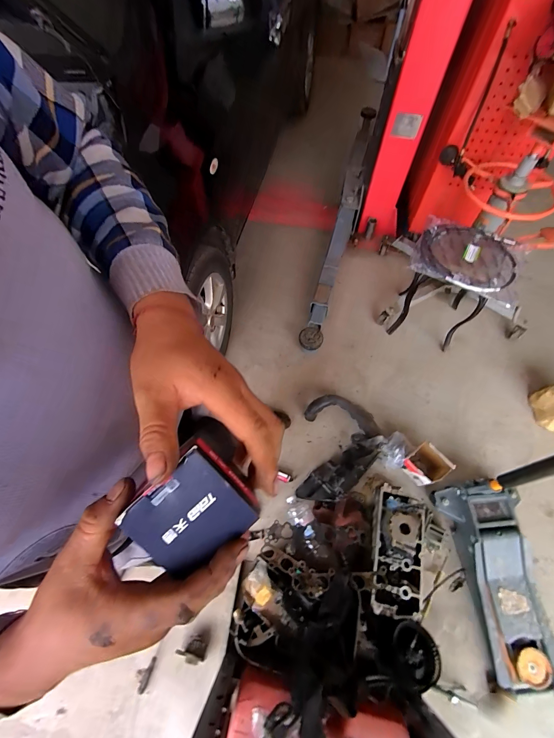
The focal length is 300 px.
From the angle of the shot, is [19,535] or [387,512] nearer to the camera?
[19,535]

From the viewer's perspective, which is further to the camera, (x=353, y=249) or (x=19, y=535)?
(x=353, y=249)

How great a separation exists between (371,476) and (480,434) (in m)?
0.533

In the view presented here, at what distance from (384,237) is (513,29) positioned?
828mm

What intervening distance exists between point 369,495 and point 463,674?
1.984 feet

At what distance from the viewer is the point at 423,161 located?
55.64 inches

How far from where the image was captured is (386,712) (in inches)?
33.33

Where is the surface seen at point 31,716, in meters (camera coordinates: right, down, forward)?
(-0.798, 1.129, 0.945)

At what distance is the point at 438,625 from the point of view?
103.7cm

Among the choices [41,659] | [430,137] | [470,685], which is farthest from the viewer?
[430,137]

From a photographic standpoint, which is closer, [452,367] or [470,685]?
[470,685]

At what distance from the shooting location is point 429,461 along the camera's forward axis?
1215 millimetres

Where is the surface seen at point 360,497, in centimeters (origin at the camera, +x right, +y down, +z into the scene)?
(34.8, 53.2, 122.8)

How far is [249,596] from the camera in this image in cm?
95.0

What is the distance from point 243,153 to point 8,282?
179.3 cm

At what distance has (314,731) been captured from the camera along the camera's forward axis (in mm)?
760

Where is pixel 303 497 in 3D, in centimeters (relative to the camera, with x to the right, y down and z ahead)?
(10.6, 52.0, 120.1)

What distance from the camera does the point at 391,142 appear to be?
1476 mm

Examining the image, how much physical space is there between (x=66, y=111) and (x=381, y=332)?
1.505 m

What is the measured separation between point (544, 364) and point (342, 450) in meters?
1.154

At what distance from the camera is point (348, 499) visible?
119.4cm

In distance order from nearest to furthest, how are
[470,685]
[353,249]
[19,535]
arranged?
1. [19,535]
2. [470,685]
3. [353,249]

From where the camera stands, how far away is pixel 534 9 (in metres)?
0.968
